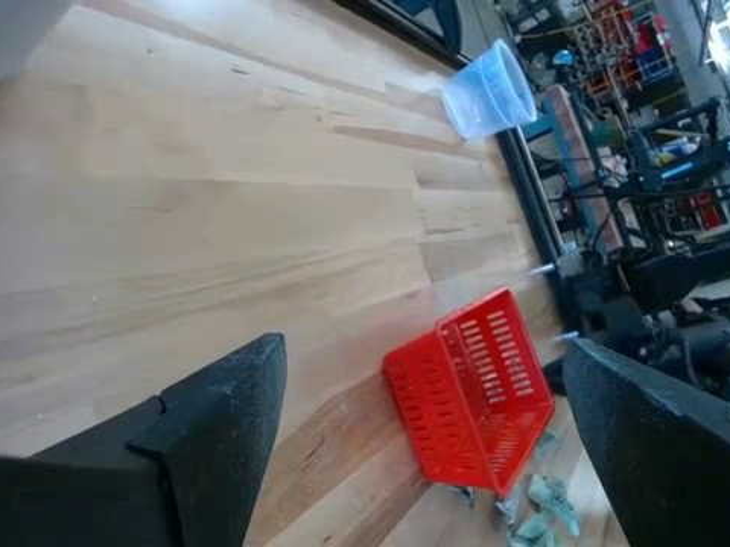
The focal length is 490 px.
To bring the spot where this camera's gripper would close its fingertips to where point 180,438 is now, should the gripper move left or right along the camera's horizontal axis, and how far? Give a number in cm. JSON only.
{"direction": "left", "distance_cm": 3.9}

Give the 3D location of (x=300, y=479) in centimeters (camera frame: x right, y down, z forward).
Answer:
(-3.3, 10.5, 25.0)

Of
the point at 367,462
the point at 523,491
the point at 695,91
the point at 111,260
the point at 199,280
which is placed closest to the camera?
the point at 111,260

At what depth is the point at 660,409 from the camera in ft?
0.240

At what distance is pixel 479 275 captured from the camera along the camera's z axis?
518 millimetres

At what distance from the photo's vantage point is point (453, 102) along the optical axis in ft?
1.952

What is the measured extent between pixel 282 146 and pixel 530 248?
480 millimetres

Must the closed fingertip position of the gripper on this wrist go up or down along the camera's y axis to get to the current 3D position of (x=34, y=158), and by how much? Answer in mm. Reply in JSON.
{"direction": "up", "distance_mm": 66}

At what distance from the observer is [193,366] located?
8.88 inches

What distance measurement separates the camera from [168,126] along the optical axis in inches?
10.15

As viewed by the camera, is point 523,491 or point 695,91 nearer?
point 523,491

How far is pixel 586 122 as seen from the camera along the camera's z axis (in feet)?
6.317

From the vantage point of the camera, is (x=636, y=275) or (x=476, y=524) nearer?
(x=476, y=524)

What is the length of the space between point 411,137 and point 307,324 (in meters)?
0.269

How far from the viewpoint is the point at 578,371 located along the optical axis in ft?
0.327

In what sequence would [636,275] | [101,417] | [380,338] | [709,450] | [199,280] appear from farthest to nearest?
[636,275] > [380,338] > [199,280] > [101,417] > [709,450]

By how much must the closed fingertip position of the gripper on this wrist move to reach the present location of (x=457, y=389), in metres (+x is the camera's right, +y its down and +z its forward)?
(0.041, 0.051, 0.189)

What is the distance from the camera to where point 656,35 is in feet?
10.710

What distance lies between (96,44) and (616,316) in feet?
1.666

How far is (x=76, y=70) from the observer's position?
0.227 metres

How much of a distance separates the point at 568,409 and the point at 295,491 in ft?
1.491

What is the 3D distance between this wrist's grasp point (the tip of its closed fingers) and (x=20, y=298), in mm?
157

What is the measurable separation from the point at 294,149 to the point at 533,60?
3.743 m

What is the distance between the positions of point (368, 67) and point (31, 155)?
330mm

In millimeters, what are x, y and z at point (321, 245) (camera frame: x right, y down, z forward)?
(-28, -18, 326)

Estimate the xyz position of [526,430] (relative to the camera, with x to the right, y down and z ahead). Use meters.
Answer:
(0.123, 0.119, 0.365)
